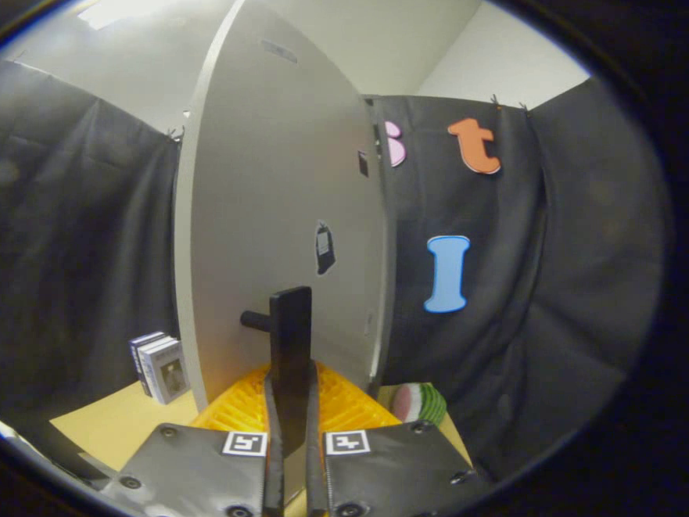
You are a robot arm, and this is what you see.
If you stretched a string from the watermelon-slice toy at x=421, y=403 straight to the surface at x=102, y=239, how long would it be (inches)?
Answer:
About 45.1 inches
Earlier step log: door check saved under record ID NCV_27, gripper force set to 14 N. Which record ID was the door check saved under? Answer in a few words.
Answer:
NCV_27
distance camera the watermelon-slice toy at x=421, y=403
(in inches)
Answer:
About 21.7 inches
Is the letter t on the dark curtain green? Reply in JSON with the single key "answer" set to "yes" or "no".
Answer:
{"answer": "no"}
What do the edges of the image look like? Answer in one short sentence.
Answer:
The corners are dark and the view is curved, as with a fisheye lens.
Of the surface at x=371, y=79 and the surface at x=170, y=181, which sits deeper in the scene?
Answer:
The surface at x=371, y=79
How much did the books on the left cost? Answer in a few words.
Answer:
Can't tell from the photo.
